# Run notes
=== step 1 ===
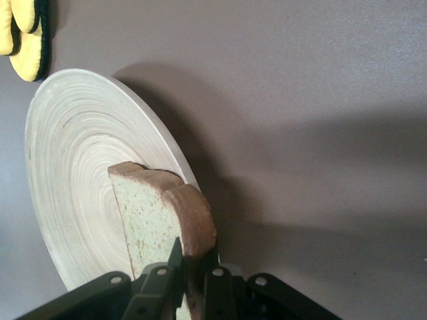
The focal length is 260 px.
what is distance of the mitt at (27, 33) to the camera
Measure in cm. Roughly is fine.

About 29 centimeters

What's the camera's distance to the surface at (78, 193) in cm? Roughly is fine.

About 32 centimeters

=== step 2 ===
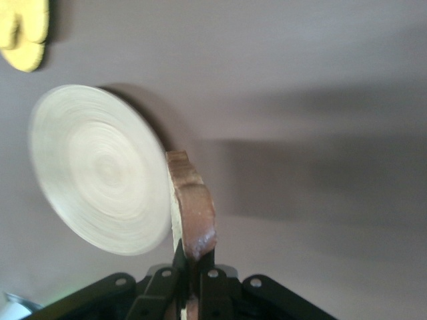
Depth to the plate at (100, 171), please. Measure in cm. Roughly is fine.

About 47 centimeters

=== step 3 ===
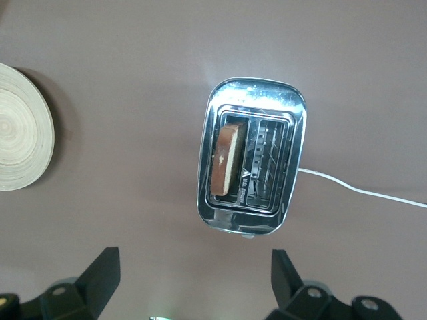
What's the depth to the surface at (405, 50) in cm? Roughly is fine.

About 50 centimeters

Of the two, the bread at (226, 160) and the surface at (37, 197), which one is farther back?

The surface at (37, 197)

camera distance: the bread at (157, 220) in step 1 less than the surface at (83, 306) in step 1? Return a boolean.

False

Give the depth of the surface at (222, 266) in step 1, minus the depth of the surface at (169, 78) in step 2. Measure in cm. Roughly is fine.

-24 centimeters

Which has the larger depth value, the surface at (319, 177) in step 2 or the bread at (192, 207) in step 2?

The surface at (319, 177) in step 2

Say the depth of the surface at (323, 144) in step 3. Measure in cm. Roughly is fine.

About 56 centimeters

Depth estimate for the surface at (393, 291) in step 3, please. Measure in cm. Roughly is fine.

About 61 centimeters

